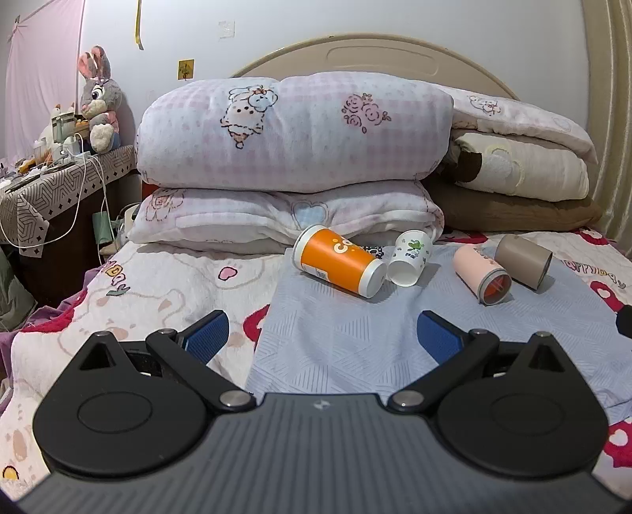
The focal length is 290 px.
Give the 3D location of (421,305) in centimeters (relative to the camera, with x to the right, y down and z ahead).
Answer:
(15.4, 9.2, 42.6)

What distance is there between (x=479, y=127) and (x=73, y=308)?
964 mm

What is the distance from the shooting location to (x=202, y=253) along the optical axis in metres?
0.58

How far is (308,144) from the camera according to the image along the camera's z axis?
49.7 cm

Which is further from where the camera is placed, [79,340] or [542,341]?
[79,340]

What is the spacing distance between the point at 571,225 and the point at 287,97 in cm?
88.3

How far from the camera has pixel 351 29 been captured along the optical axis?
0.90 meters

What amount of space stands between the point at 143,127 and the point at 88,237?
808 millimetres

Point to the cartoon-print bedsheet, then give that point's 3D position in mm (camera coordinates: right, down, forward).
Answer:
(166,285), at (-267, 69, 458)

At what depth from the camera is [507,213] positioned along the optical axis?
0.66 m

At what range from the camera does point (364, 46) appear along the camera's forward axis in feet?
2.87

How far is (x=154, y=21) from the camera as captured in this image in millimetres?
864

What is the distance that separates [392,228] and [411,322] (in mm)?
231

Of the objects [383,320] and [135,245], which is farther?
[135,245]

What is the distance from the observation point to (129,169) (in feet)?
3.73

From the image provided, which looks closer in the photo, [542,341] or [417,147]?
[542,341]

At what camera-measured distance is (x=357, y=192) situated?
0.56 m

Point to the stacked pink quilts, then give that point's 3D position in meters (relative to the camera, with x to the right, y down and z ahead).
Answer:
[292, 135], at (-0.048, -0.192, 0.490)

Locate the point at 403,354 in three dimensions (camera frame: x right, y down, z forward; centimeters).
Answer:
(10.3, 13.4, 33.6)
